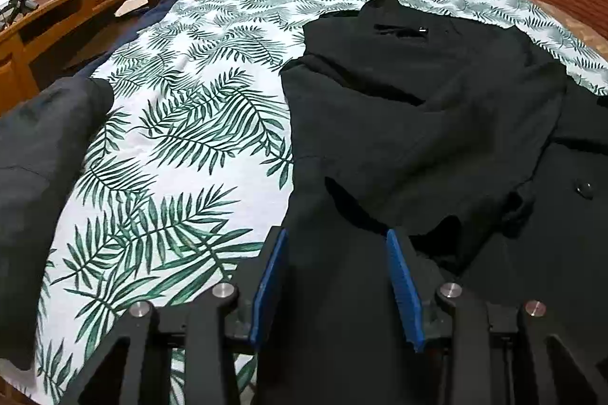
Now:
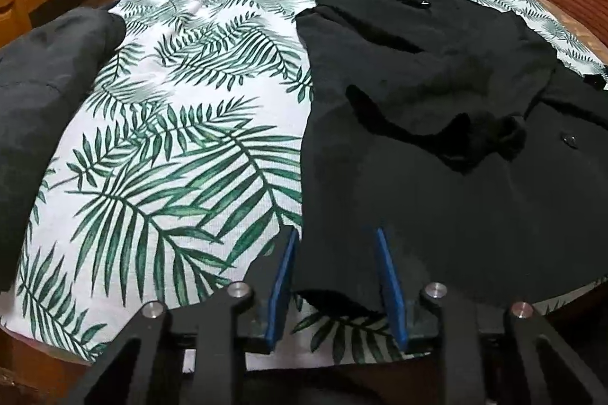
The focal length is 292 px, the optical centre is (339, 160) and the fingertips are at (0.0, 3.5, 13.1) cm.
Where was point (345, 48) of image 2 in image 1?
[329, 112]
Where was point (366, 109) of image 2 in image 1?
[346, 201]
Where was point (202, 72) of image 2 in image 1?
[186, 146]
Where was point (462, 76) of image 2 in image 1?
[458, 136]
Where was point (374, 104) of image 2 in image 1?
[353, 198]
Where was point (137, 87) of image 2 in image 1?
[124, 168]
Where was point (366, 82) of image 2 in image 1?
[346, 166]
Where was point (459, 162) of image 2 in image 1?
[452, 264]
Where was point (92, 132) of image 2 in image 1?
[83, 223]
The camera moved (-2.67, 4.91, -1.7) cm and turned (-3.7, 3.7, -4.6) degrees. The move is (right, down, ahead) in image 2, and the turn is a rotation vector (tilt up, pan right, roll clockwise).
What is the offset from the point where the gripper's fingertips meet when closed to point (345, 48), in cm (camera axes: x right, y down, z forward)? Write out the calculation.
In image 1: (329, 112)
Lens distortion: too large to triangulate
Estimated depth ≈ 26.9 cm
Right of the camera ≈ 0.7 cm
Down from the camera ≈ -11.0 cm
From the fingertips = (right, down, depth) - fingertips = (0.7, -11.0, 26.9) - (0.0, 3.5, 13.1) = (0.7, -14.5, 13.8) cm
Would closing now pinch that exact spot? no
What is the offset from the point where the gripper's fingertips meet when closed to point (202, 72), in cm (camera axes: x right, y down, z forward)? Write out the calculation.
In image 1: (186, 146)
Lens distortion: too large to triangulate
Estimated depth ≈ 27.0 cm
Right of the camera ≈ -14.2 cm
Down from the camera ≈ -9.2 cm
From the fingertips = (right, down, depth) - fingertips = (-14.2, -9.2, 27.0) - (0.0, 3.5, 13.1) = (-14.2, -12.7, 13.9) cm
Would closing now pinch that exact spot? no
